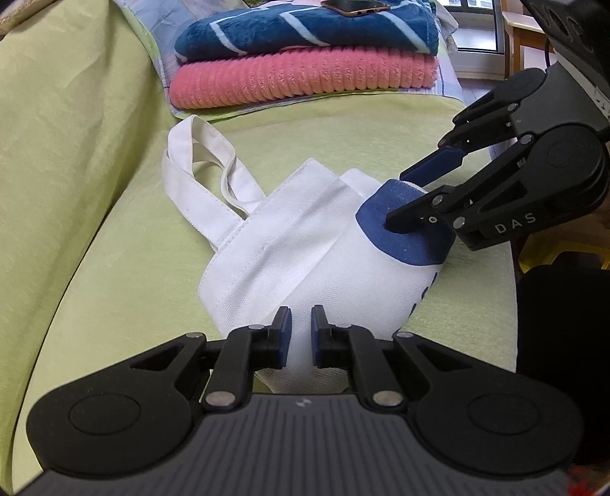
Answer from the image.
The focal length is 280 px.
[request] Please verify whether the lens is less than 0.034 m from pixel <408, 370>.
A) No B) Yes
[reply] A) No
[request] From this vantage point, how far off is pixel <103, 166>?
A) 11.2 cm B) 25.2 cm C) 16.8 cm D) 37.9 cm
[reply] D) 37.9 cm
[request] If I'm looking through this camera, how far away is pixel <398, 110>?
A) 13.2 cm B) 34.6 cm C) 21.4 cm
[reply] B) 34.6 cm
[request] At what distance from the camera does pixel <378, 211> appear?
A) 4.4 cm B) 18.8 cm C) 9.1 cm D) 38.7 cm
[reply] B) 18.8 cm
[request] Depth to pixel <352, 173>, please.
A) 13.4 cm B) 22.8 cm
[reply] B) 22.8 cm
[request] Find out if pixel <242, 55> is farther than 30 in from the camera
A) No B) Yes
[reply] A) No
